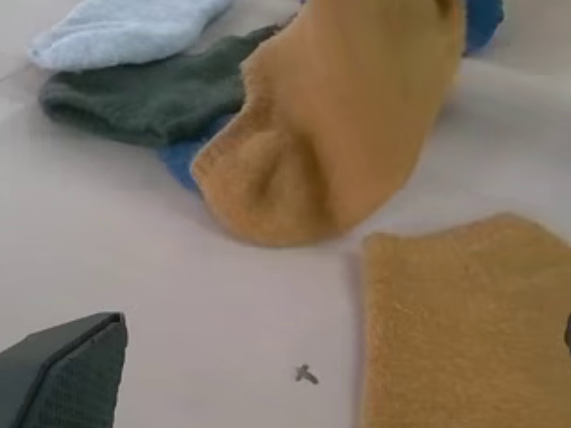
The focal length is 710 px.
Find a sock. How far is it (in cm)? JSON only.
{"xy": [346, 88], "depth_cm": 24.6}
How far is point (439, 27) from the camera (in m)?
0.251
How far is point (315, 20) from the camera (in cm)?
23.8
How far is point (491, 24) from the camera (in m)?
0.425
